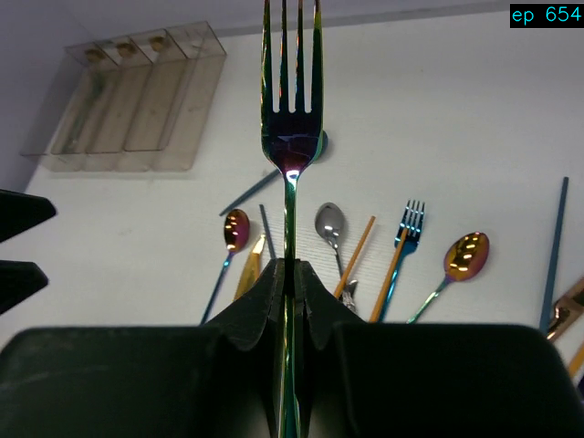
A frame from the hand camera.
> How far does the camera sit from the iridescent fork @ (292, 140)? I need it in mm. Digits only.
130
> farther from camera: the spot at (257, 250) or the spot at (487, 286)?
spot at (257, 250)
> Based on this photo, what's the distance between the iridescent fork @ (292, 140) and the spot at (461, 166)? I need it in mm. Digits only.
328
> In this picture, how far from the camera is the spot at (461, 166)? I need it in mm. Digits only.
396
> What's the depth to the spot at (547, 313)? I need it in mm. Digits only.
314
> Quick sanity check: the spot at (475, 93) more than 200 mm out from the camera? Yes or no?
yes
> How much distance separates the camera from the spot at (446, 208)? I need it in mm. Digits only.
385
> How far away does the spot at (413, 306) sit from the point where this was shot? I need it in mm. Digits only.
360
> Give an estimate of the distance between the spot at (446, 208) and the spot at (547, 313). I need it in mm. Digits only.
132
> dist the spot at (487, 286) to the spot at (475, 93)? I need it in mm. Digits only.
230
